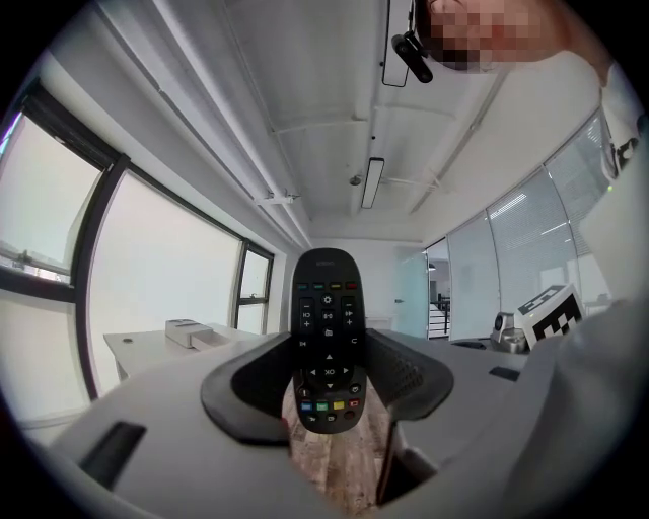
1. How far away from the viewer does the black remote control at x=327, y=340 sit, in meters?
roughly 0.101 m
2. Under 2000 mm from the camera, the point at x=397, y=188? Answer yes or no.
no
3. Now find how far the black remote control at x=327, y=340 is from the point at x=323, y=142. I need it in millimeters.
roughly 2683 mm
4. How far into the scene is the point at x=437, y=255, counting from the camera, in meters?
roughly 3.229 m
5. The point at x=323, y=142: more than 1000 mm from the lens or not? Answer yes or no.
yes
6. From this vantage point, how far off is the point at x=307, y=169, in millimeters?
roughly 2586 mm
